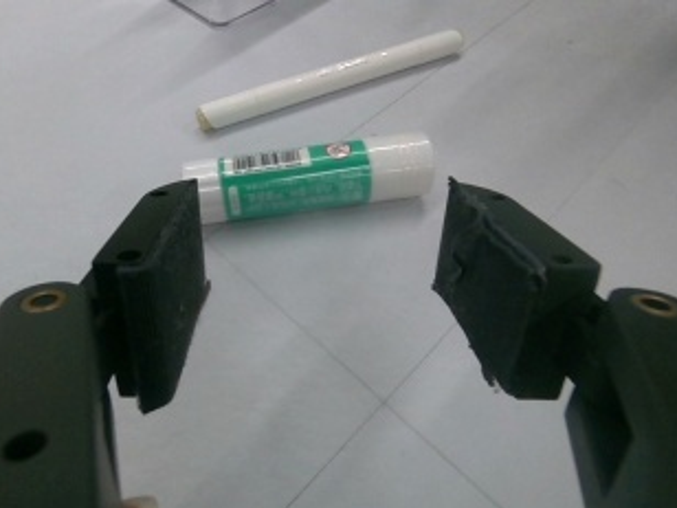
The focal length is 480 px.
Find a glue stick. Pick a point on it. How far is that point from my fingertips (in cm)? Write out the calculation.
Where the fingertips would meet: at (311, 243), depth ≈ 10.8 cm
Glue stick: at (315, 174), depth ≈ 17.9 cm
Forward = object depth − fingertip depth = 17.9 − 10.8 = 7.1 cm
Right of the fingertips ≈ 0.5 cm
Down from the fingertips ≈ -2.9 cm
Total distance = √(forward² + right² + down²) = √(7.1² + 0.5² + (-2.9)²) = 7.7 cm
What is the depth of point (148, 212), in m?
0.10
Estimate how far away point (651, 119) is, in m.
0.22
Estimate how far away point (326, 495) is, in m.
0.14
